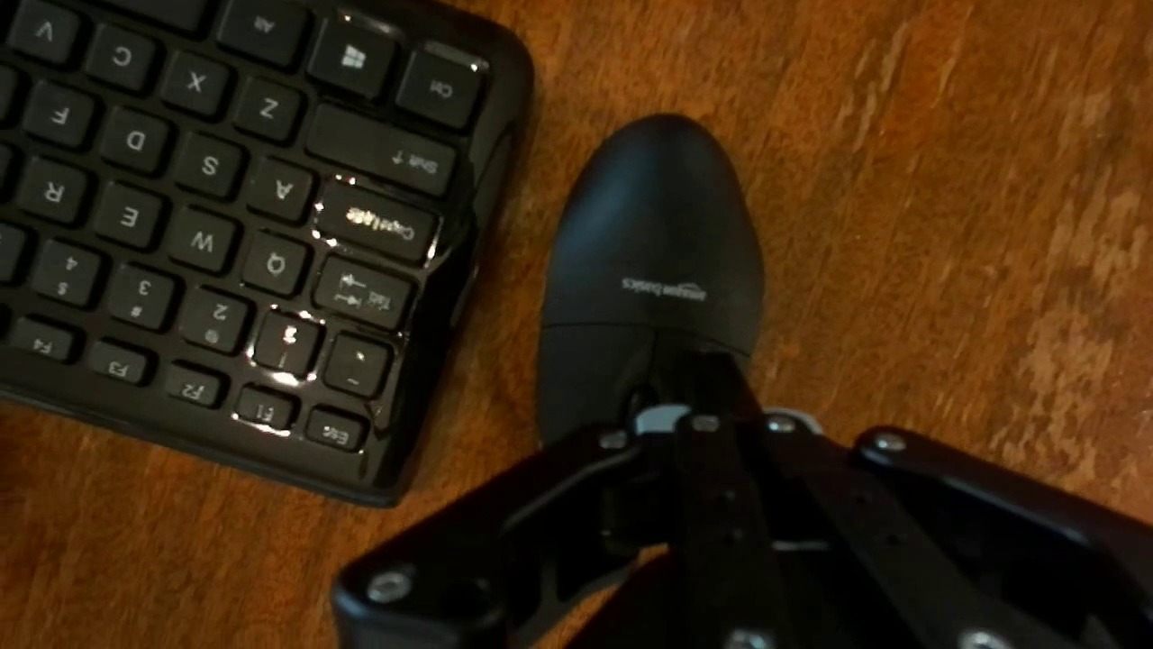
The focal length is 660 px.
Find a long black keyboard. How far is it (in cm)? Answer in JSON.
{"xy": [224, 189], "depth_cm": 17.0}
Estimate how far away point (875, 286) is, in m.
0.21
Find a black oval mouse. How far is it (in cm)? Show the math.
Pixel: (656, 216)
Endpoints: (548, 274), (763, 290)
Size in the image = sqrt((763 - 548)**2 + (290 - 274)**2) = 216 px
True size ~ 5.9 cm
Depth = focal length * true size / size in the image = 660 * 5.9 / 216 = 18.0 cm
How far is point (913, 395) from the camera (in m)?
0.21
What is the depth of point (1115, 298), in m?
0.21
